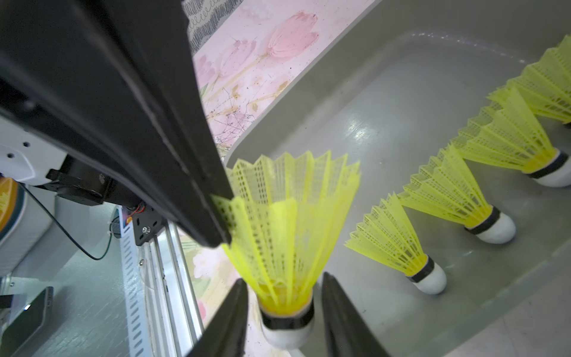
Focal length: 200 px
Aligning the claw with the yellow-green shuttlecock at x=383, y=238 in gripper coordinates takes 8 centimetres to the right and 3 centimetres down.
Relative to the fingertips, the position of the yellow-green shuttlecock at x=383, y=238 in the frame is higher.
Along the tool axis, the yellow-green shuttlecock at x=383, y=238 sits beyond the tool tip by 7 centimetres.
